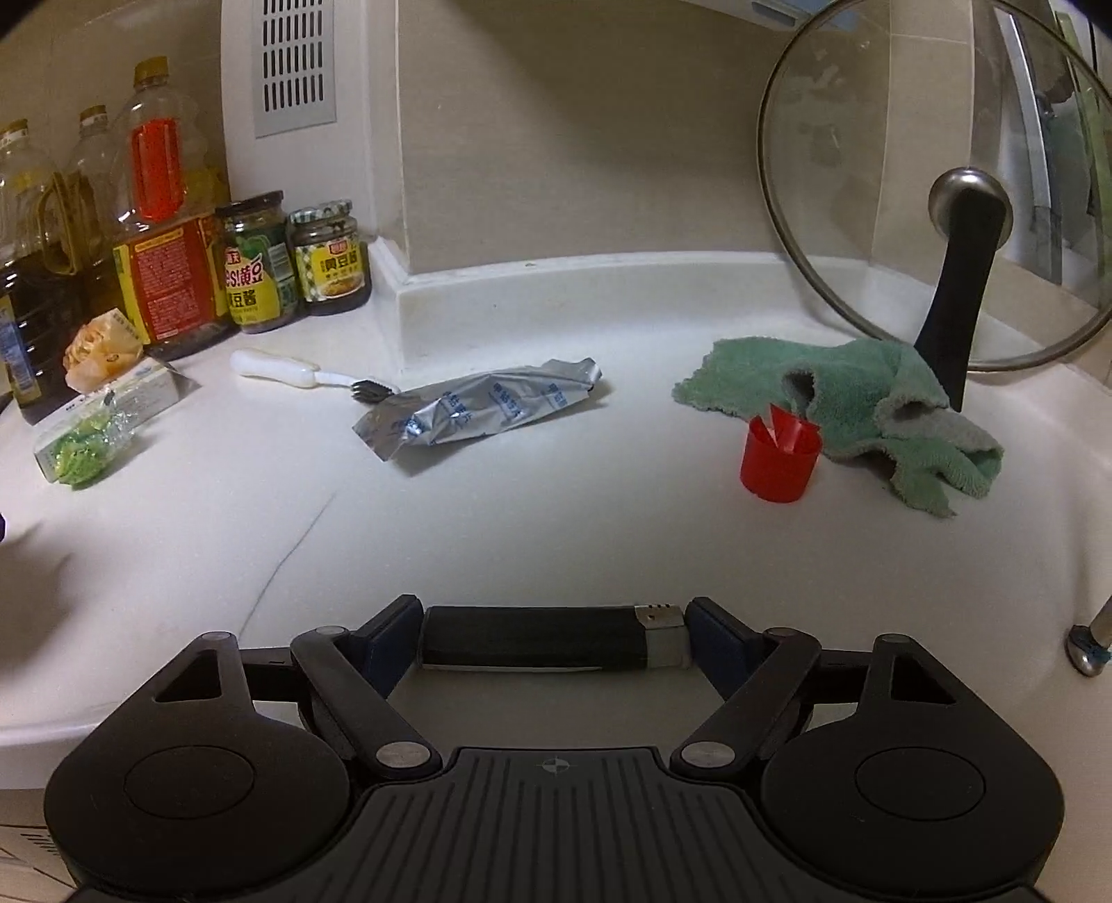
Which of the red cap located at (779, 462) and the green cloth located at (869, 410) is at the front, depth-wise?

The red cap.

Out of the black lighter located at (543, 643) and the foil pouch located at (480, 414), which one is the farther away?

The foil pouch.

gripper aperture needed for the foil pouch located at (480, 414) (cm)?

3.1 centimeters.

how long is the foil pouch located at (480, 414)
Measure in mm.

133 millimeters.

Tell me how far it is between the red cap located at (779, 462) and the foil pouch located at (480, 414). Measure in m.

0.141 meters.

